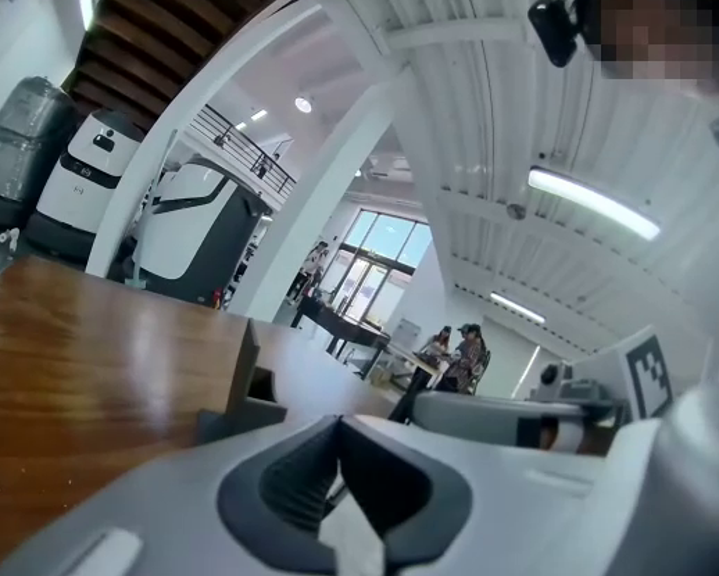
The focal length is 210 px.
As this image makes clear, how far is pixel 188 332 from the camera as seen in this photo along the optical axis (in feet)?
1.16

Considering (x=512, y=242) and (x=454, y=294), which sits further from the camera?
(x=454, y=294)

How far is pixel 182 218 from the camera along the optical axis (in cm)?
95.2

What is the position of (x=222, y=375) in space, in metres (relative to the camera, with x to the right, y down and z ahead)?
(-0.243, 0.155, 0.306)

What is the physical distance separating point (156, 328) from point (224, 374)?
0.17 metres

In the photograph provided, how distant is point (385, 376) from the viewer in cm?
321.2

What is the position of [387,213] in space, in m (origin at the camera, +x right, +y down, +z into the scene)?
(0.957, -2.468, 6.840)

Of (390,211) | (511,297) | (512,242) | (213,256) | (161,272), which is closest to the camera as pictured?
(161,272)

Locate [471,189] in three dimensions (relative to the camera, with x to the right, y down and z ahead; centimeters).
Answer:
(131.8, -116.4, 228.4)

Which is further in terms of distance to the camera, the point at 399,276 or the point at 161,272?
the point at 399,276

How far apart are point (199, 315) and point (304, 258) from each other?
0.82 metres

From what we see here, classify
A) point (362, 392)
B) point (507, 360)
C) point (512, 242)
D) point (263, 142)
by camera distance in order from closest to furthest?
point (362, 392)
point (512, 242)
point (507, 360)
point (263, 142)

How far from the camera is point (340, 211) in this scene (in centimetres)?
731.7

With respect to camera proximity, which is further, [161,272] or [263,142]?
[263,142]

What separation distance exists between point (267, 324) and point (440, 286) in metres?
5.49

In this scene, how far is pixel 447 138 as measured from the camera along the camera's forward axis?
1.81 metres

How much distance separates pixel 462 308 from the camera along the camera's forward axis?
5201 mm

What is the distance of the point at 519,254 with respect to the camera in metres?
2.75

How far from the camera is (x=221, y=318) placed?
20.75 inches

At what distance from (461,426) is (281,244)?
1.16m

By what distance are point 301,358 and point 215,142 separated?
592.4cm

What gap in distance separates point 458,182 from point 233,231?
7.947ft

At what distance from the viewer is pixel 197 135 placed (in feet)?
11.06
